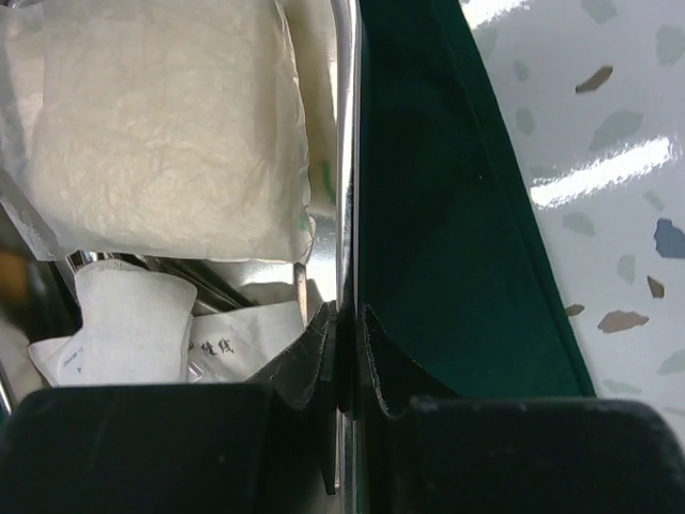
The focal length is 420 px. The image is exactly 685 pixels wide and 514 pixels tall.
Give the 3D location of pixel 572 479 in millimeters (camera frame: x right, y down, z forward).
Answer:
(16, 15, 30)

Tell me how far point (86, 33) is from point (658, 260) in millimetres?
231

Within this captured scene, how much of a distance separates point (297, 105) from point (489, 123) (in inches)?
3.64

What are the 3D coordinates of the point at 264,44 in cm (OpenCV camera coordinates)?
(-2.3, -6.0, 11.4)

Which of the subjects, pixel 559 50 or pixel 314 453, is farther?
pixel 559 50

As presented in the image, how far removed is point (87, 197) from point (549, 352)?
0.21m

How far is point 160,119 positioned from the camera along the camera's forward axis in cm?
11.2

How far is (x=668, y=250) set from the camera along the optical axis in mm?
184

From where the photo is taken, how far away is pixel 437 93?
0.18 metres

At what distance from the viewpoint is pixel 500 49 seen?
0.17 meters

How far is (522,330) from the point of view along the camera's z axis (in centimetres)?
21.4

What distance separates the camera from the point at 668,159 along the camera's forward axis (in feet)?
0.56

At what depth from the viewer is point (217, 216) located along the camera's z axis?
0.373 ft

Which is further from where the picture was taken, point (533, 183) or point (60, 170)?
point (533, 183)

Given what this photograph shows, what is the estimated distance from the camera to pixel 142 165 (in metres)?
0.11

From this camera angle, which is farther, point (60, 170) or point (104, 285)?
point (104, 285)

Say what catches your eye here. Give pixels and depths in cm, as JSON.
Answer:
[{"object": "printed paper packet", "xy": [236, 347], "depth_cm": 15.3}]

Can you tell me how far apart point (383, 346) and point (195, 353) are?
0.09 meters
